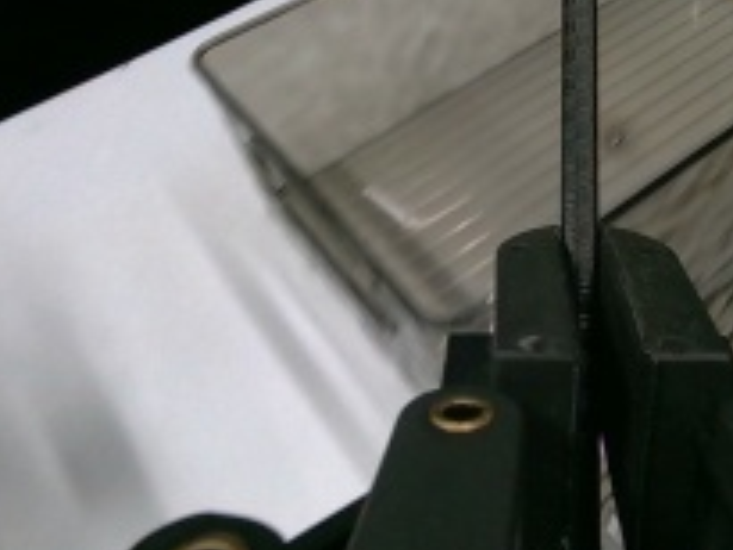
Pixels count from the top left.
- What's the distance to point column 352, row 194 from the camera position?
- 327 millimetres
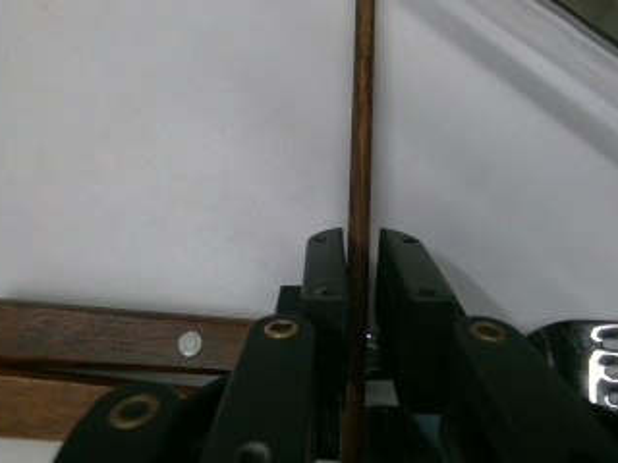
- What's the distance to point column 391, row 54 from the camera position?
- 132 millimetres
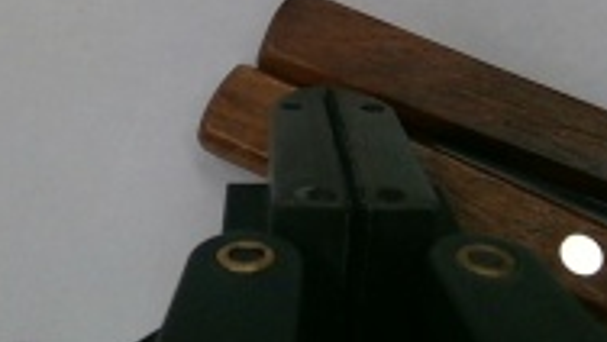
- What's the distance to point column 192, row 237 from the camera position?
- 117 millimetres
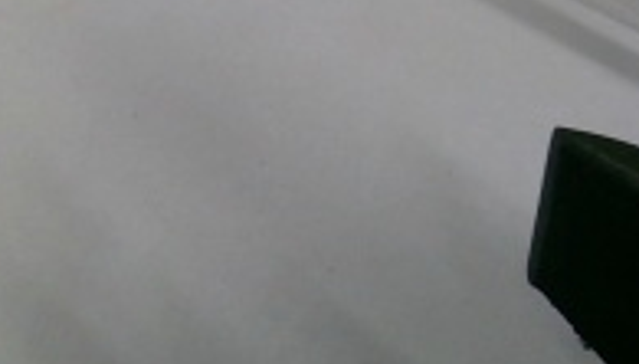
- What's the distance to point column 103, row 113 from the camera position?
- 148 millimetres
